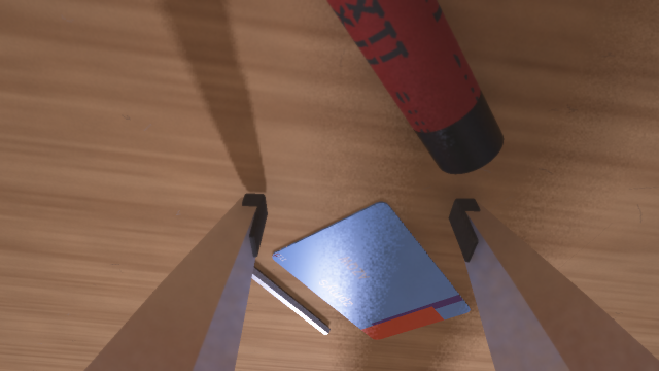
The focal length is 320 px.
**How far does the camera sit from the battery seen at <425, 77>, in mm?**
roughly 69 mm

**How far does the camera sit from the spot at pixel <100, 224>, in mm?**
roughly 125 mm

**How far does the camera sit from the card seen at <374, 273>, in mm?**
roughly 139 mm

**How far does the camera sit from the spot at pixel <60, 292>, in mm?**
roughly 154 mm

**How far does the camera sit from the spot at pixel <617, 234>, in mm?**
roughly 123 mm

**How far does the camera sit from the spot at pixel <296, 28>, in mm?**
roughly 80 mm

